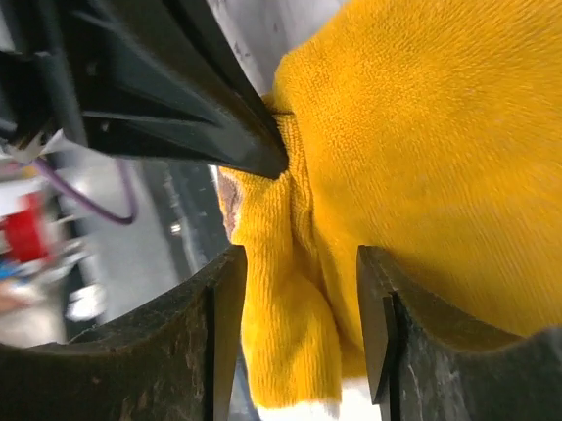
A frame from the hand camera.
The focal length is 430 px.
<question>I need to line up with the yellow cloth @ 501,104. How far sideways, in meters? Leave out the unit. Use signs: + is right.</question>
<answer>+0.055</answer>
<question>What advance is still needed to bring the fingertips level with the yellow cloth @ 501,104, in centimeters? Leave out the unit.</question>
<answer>1.0</answer>
